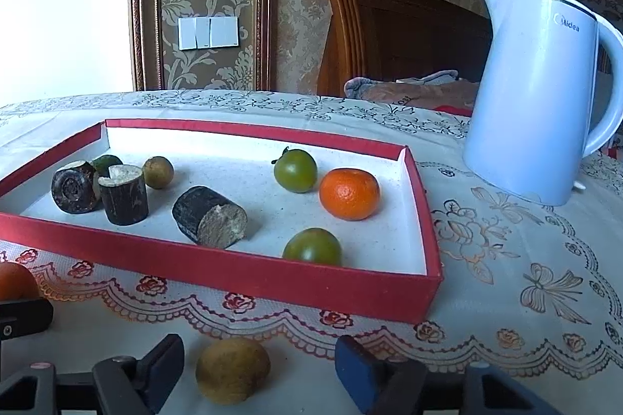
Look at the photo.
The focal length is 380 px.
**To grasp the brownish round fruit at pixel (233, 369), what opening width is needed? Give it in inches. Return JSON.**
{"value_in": 1.2}

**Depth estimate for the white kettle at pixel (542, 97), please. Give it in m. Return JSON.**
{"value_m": 0.277}

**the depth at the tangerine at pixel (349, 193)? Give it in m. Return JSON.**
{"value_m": 0.251}

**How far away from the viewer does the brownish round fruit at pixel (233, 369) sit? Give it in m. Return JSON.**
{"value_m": 0.142}

